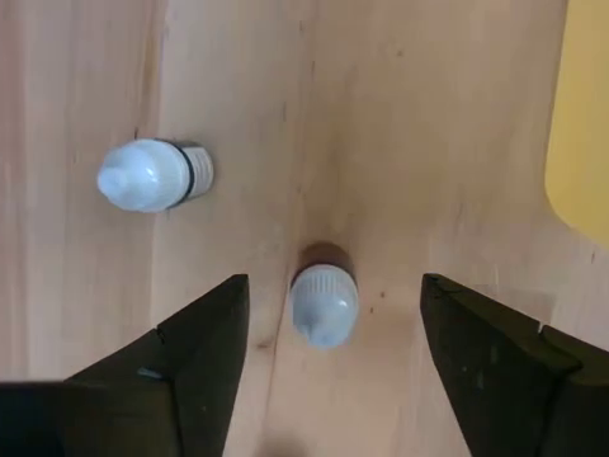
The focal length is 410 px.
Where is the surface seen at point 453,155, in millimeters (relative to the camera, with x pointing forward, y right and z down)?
(127, 46, -23)

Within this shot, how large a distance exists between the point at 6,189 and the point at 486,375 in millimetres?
152

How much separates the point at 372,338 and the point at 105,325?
0.09 meters

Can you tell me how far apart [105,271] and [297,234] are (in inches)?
2.64

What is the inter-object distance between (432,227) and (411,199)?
1.1cm

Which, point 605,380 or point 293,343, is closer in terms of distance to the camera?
point 605,380

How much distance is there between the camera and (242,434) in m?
0.15

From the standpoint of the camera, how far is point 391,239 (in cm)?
13.3

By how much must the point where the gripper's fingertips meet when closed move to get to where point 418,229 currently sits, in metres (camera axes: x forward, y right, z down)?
(0.023, 0.026, -0.018)

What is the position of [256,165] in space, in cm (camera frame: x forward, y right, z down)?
(13.1, -1.5, -2.0)

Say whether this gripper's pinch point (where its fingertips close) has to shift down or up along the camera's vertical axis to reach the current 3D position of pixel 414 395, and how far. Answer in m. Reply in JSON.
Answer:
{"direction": "down", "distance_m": 0.040}

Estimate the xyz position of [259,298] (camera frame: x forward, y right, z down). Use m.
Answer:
(0.140, -0.015, 0.024)

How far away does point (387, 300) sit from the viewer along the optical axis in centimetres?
13.7

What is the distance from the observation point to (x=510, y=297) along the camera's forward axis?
0.443 feet

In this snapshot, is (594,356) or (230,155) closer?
(594,356)

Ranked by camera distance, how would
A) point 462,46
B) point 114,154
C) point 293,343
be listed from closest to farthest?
point 114,154, point 462,46, point 293,343

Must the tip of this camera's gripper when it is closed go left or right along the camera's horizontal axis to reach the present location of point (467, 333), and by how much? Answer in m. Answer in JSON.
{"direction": "right", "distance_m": 0.024}

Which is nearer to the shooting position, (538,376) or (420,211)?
(538,376)

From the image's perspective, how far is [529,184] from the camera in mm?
127

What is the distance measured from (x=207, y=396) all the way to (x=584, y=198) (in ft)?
0.41

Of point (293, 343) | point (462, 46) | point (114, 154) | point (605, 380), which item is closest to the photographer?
point (605, 380)

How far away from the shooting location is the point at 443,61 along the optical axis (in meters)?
0.12

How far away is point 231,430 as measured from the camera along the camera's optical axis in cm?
15.0

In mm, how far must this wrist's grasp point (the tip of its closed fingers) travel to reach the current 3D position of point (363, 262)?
28

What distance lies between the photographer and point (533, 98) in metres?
0.12

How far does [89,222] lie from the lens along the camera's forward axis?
0.14 m

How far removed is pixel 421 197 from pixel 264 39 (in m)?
0.07
